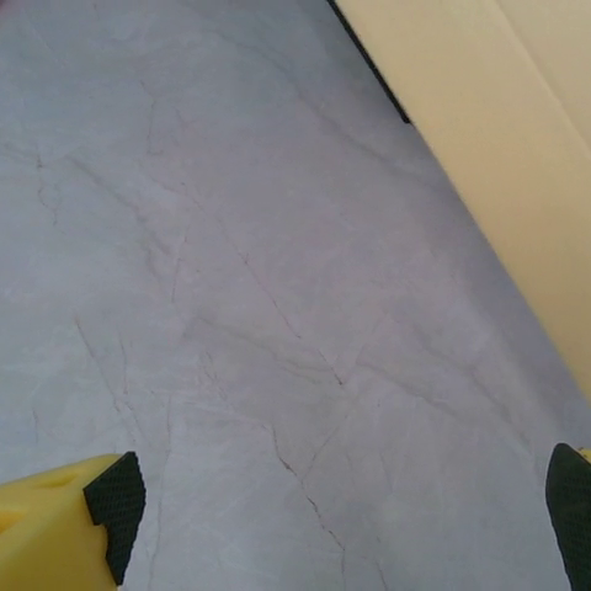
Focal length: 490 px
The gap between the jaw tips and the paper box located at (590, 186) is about 8.3 centimeters.
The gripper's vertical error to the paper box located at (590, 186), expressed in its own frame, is 4.7 centimeters up.
